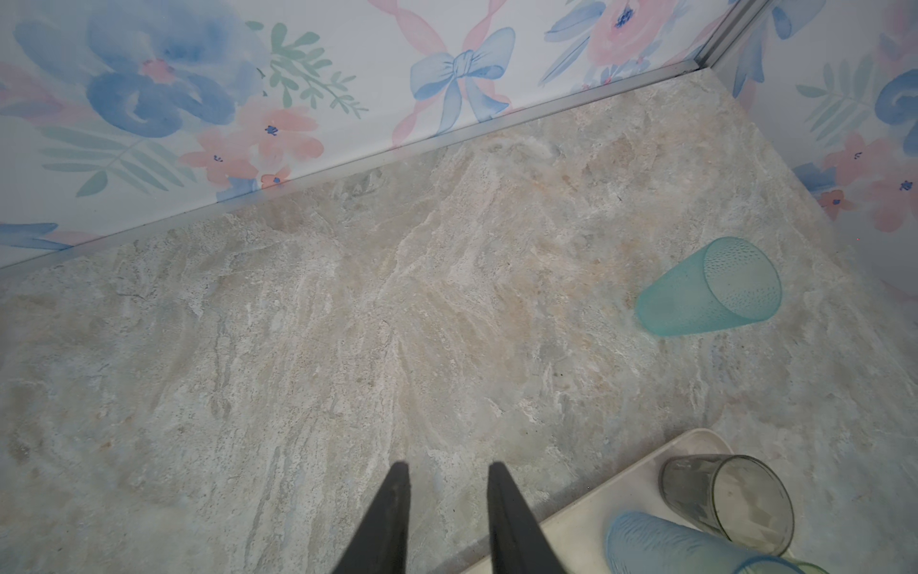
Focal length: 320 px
The lateral move that lines the hand up with the tall green tumbler is 247 millimetres right.
The forward distance from the fingertips along the gripper's pointing direction to the tall green tumbler is 204 millimetres.
